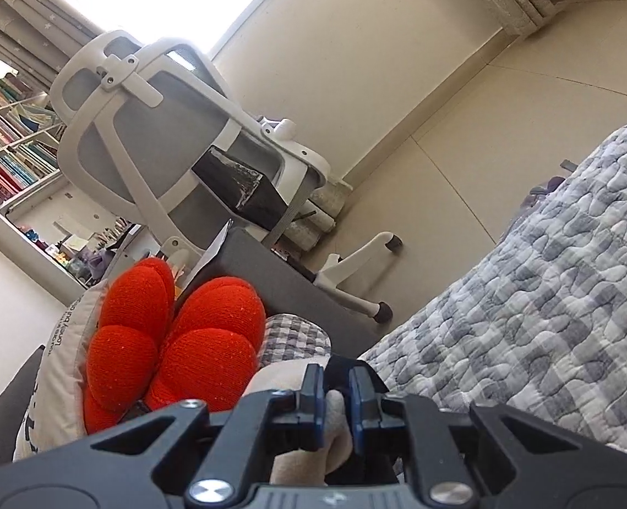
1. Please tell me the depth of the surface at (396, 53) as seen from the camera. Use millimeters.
About 1887 millimeters from the camera.
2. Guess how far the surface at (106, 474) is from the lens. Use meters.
The camera is 0.055 meters from the surface at (106, 474).
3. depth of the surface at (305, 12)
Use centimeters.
About 182.4 centimeters from the camera.
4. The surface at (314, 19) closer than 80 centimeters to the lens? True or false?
False
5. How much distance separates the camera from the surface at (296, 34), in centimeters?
The camera is 188.1 centimeters from the surface at (296, 34).
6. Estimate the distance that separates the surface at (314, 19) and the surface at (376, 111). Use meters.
Approximately 0.590 meters.
